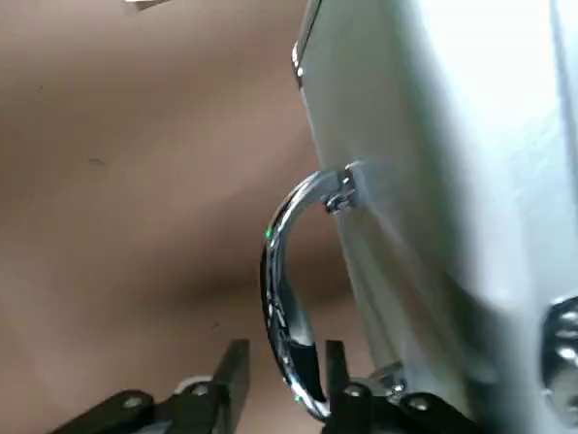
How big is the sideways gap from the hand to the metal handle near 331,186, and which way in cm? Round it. 2 cm to the right
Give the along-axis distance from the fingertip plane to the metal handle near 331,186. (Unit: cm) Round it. 3 cm
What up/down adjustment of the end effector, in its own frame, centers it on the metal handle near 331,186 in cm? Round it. 7 cm up
